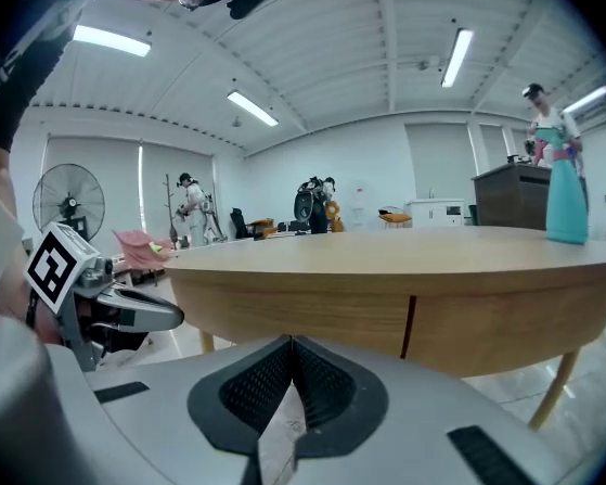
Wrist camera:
The depth of the surface at (257, 137) is 369 cm.
The distance between the camera and the surface at (294, 148) comes out to 373 cm.
Of the two, the surface at (258, 127) and the surface at (147, 212), the one nearest the camera is the surface at (147, 212).
The surface at (321, 201) lies at roughly 235 cm from the camera.
The front-to-back separation from the surface at (390, 143) back to the surface at (221, 181) is 64 cm.
The surface at (294, 148) and the surface at (321, 201) are 225 cm apart.
The actual distance between the surface at (147, 212) and the surface at (257, 137) is close to 301 cm.
